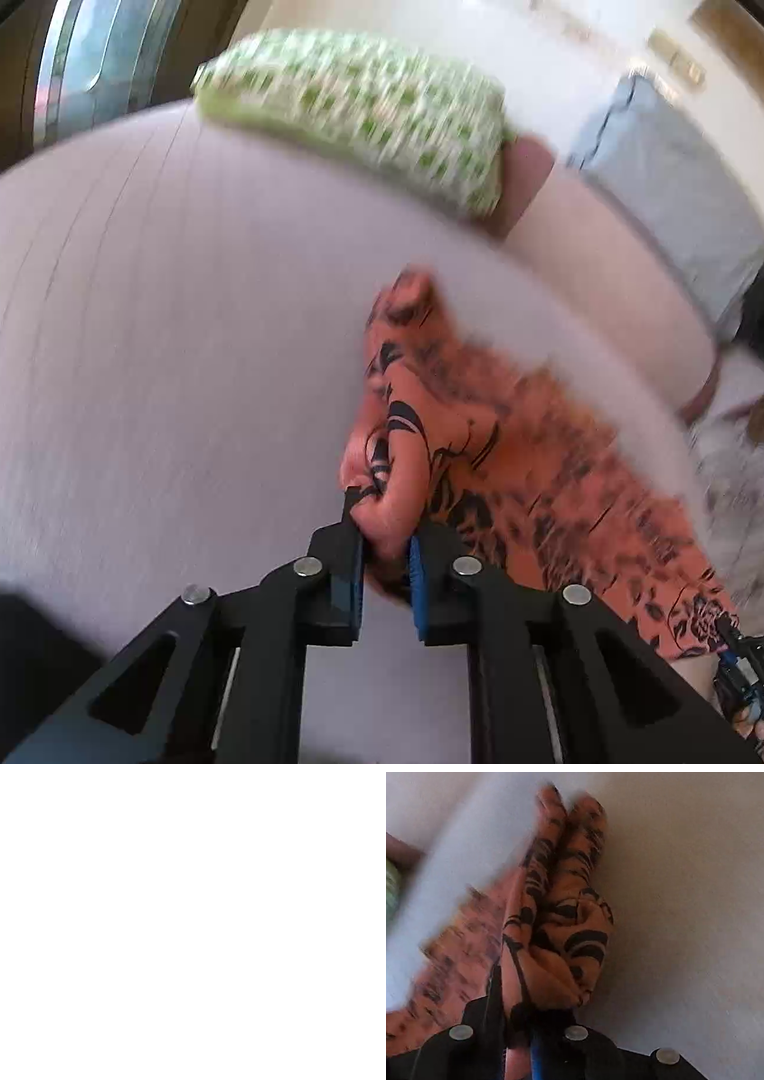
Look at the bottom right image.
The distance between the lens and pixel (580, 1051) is 3.0 in.
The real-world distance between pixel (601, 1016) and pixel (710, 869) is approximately 5.7 in.
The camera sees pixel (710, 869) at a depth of 8.4 in.
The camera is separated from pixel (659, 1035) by 8.3 in.
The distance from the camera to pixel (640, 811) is 10.6 in.
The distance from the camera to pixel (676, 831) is 9.5 in.
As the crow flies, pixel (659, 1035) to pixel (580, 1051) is 6.2 in.
